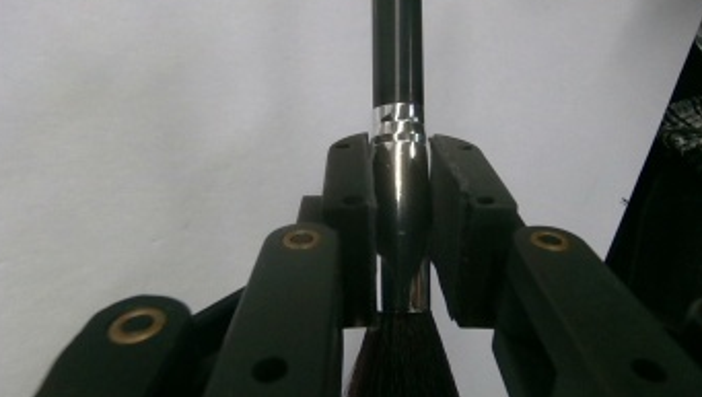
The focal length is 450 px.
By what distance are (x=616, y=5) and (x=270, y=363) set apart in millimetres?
269

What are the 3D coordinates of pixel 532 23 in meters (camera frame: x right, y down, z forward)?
(0.091, -0.088, 0.222)

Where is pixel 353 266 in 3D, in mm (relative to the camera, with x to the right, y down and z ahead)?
(0, 12, 81)

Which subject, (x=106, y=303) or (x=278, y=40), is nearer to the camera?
(x=106, y=303)

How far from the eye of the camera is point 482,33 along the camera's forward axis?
0.216m

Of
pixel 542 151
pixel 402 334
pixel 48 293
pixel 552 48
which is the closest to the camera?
pixel 402 334

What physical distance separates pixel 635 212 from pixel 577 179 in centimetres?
6.7

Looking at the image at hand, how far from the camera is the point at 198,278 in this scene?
0.160m

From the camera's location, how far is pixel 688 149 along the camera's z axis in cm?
26.0

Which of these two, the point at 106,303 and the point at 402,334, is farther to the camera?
the point at 106,303

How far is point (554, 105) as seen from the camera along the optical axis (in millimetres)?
207

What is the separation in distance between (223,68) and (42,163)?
7.5 cm

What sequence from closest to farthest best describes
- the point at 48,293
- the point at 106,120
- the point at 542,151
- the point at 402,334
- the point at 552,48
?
the point at 402,334, the point at 48,293, the point at 106,120, the point at 542,151, the point at 552,48

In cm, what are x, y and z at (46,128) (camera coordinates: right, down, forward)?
(-11.3, -2.6, 17.2)

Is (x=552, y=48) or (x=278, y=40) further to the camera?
(x=552, y=48)

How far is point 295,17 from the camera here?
20.4 centimetres

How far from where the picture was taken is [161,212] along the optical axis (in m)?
0.166

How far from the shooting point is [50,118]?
17.4 centimetres

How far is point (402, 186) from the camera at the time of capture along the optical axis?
9.3 centimetres

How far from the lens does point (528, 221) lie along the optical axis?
0.184m

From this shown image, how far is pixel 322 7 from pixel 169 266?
0.132 m

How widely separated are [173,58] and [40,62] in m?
0.049

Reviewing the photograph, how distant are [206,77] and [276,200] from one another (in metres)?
0.061
